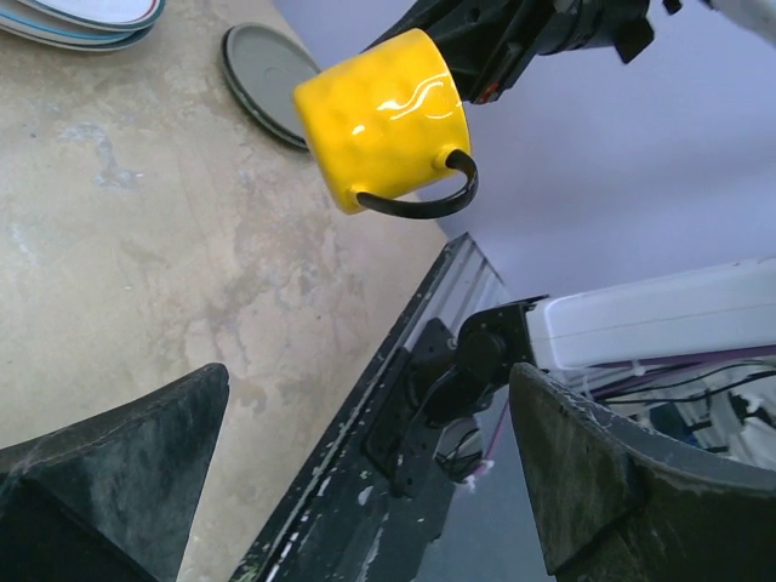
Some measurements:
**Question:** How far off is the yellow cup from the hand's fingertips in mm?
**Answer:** 158 millimeters

